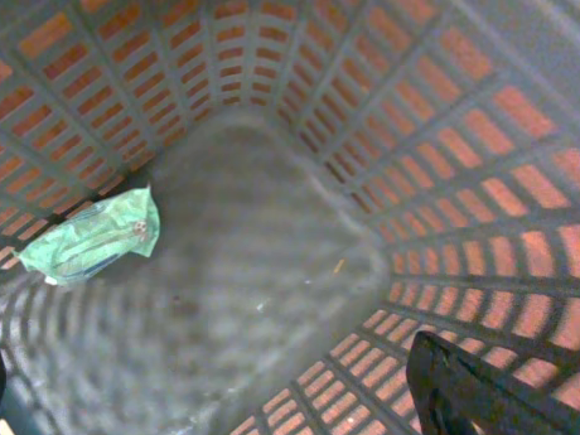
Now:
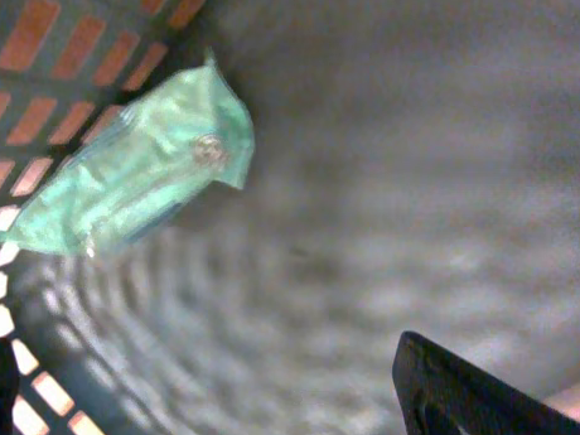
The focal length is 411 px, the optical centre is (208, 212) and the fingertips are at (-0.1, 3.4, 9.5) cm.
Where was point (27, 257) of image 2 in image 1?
out of view
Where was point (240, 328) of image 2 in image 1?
[135, 349]
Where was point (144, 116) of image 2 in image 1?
[110, 206]
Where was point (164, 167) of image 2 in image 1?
[116, 231]
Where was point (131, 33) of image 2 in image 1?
[113, 167]
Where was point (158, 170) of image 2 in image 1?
[112, 232]
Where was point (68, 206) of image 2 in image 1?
[58, 245]
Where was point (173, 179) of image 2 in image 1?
[119, 239]
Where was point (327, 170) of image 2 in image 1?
[196, 253]
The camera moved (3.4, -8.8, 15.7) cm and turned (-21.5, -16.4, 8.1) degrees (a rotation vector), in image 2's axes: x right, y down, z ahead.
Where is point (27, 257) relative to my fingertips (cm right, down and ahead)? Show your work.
Match in image 1: out of view, so can't triangulate
Depth by eye ≈ 26.4 cm
Right of the camera = (x - centre x) · depth / focal length = (27 - 208) · 26.4 / 411 = -11.6 cm
Down from the camera = (y - centre y) · depth / focal length = (257 - 212) · 26.4 / 411 = 2.9 cm
From the fingertips = (right, down, depth) - fingertips = (-11.6, 2.9, 26.4) - (-0.1, 3.4, 9.5) = (-11.5, -0.5, 16.9) cm
Between the fingers? no
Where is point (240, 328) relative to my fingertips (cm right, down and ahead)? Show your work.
Match in image 1: (135, 349)
Lens distortion: small
With the camera's turn undone = (135, 349) rotated by (21.5, 16.4, -8.1) degrees = (264, 189)
Parallax in y = 189 - 328 = -139 px
Pixels from centre = 189 - 212 = -23 px
Depth = (focal length · move down - pixels from centre · move ahead) / parallax = (411 · (-8.8) - (-23) · 15.7) / (-139) = (-3616.8 - (-361.1)) / (-139) = -3255.7 / (-139) = 23.4 cm
Right of the camera = (x - centre x) · depth / focal length = (240 - 208) · 23.4 / 411 = 1.8 cm
Down from the camera = (y - centre y) · depth / focal length = (328 - 212) · 23.4 / 411 = 6.6 cm
From the fingertips = (right, down, depth) - fingertips = (1.8, 6.6, 23.4) - (-0.1, 3.4, 9.5) = (1.9, 3.2, 13.9) cm
Between the fingers? no
